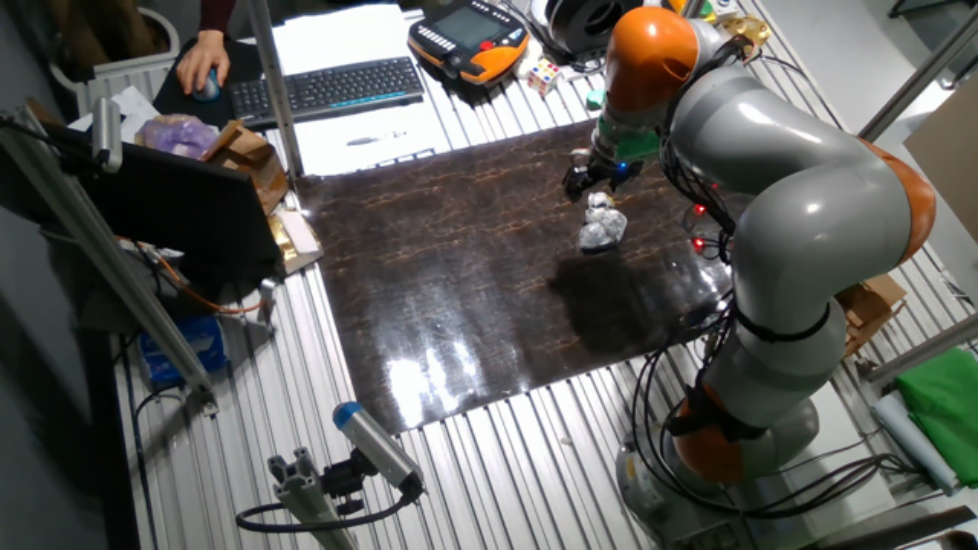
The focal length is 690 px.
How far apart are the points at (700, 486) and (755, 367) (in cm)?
22.4
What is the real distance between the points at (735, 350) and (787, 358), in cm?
7.6
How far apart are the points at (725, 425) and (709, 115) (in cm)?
40.3
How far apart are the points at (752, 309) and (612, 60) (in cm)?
43.2
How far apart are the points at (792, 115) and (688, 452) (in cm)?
46.8
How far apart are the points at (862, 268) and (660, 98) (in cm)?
40.9
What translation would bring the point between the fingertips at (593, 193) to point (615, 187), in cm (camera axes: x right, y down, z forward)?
4.2, -1.2, 0.2
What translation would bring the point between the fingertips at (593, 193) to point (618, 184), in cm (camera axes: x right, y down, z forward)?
4.5, -1.6, -1.4
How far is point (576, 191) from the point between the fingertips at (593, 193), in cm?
7.1
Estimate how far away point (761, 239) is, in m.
0.719
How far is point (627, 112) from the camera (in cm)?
105.6
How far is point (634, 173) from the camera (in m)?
1.297
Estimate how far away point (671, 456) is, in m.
0.998
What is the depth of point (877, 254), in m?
0.706
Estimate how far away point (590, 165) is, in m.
1.233
